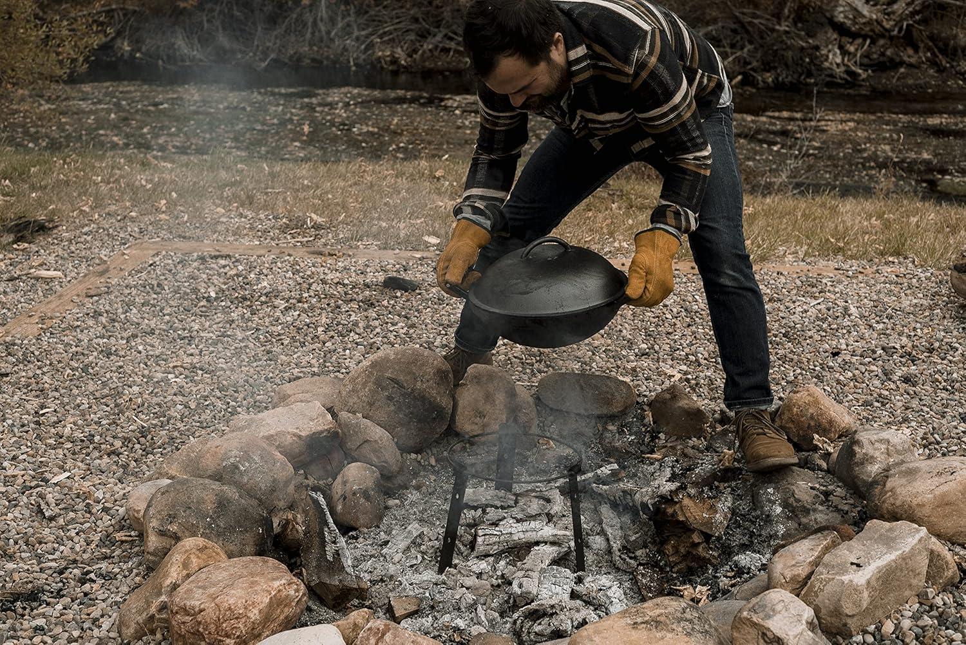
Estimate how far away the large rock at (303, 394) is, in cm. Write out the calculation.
Edges: (274, 392), (338, 392)
Physical span ≈ 25.2 cm
Span in the image = 338 − 274 = 64 px
Focal length ≈ 890 px
Depth = focal length × physical span / span in the image = 890 × 25.2 / 64 = 350.4 cm
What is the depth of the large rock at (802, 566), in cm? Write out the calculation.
Edges: (826, 530), (777, 588)
Physical span ≈ 20.4 cm
Span in the image = √((826 − 777)² + (588 − 530)²) = 76 px
Depth = focal length × physical span / span in the image = 890 × 20.4 / 76 = 238.9 cm
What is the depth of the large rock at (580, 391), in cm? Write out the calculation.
Edges: (537, 390), (636, 399)
Physical span ≈ 39.2 cm
Span in the image = √((636 − 537)² + (399 − 390)²) = 99 px
Depth = focal length × physical span / span in the image = 890 × 39.2 / 99 = 352.4 cm
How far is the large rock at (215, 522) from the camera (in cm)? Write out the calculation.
Edges: (143, 532), (270, 517)
Physical span ≈ 37.8 cm
Span in the image = √((270 − 143)² + (532 − 517)²) = 128 px
Depth = focal length × physical span / span in the image = 890 × 37.8 / 128 = 262.8 cm
